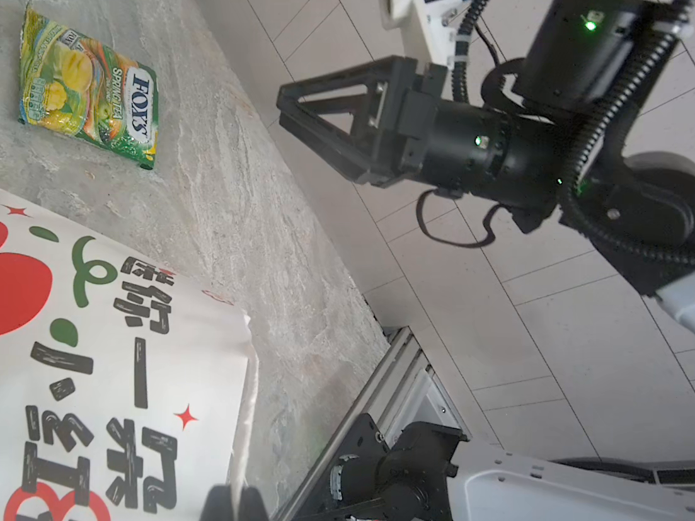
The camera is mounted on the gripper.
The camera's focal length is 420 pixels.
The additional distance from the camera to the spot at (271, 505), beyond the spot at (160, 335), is 0.27 metres.
